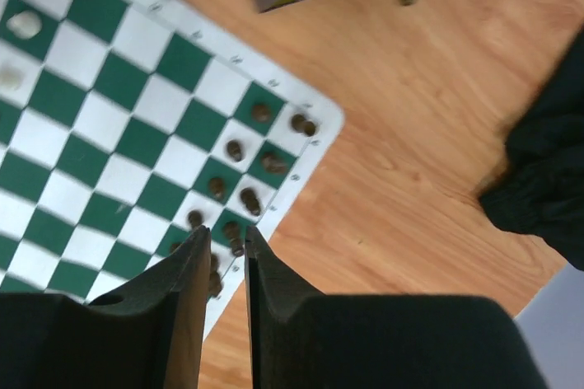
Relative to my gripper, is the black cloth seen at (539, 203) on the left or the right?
Right.
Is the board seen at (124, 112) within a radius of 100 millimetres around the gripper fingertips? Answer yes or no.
No.
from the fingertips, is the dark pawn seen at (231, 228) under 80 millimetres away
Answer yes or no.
No.
